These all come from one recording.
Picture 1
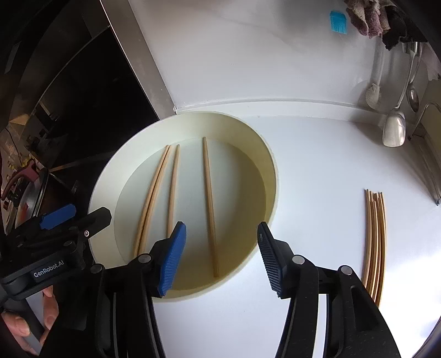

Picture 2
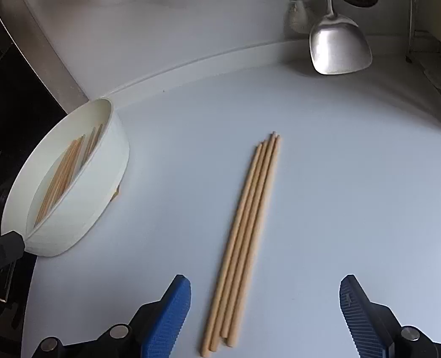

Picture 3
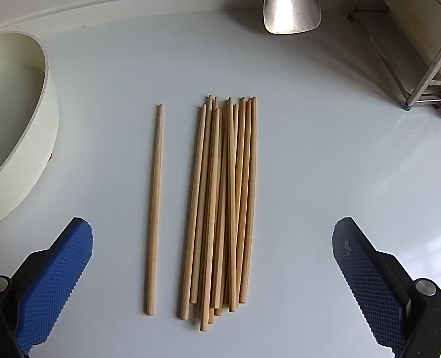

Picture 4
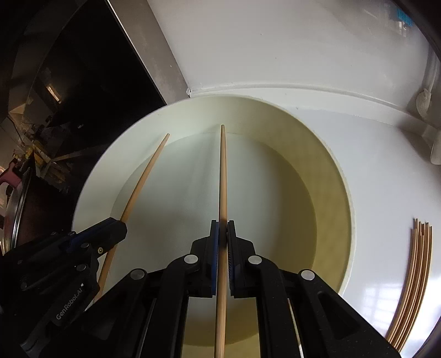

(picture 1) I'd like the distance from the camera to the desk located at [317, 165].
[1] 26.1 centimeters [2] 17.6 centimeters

1

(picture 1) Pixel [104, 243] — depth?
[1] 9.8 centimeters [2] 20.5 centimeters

2

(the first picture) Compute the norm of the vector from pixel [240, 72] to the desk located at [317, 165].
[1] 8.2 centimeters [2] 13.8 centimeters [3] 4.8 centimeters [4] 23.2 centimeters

4

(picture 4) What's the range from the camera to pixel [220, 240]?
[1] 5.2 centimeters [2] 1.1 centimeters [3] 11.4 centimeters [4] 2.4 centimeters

3

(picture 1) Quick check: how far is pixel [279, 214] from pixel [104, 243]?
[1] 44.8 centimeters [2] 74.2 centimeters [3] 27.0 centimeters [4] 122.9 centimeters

3

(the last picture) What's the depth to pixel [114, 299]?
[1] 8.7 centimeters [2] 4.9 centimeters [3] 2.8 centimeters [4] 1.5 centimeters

2

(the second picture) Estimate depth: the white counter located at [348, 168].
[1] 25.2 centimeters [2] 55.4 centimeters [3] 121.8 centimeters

1

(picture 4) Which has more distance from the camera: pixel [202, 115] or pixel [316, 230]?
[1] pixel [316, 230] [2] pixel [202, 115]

2

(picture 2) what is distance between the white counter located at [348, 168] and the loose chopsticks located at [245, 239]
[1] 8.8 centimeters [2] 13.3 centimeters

2

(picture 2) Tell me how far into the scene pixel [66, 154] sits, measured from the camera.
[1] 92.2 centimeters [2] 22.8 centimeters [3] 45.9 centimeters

3

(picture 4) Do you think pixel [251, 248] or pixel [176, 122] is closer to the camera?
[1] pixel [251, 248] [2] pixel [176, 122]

1

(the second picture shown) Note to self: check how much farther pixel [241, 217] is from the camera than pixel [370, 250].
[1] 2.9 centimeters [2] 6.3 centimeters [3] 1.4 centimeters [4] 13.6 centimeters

2

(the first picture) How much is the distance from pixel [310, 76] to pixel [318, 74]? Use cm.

1.9 centimeters

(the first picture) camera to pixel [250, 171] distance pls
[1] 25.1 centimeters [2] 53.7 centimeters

1

